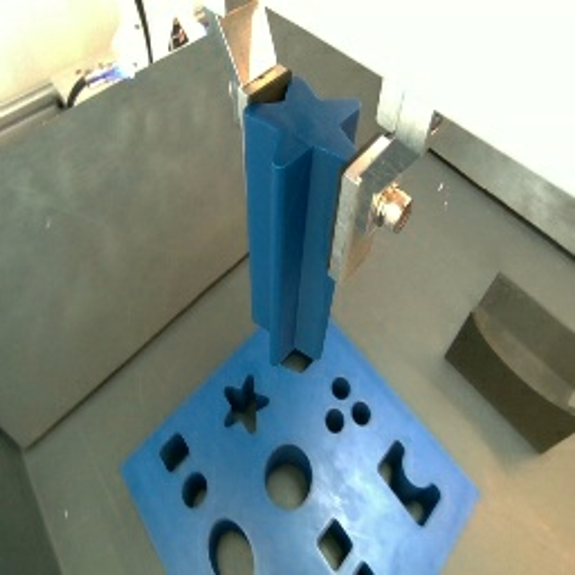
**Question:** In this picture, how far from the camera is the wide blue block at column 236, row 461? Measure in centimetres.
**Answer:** Depth: 32.3 centimeters.

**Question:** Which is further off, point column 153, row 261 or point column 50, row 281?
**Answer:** It would be point column 153, row 261.

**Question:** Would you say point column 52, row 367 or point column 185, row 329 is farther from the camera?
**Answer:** Point column 185, row 329 is further away.

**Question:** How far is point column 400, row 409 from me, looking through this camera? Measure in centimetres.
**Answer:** Point column 400, row 409 sits about 34.5 centimeters away.

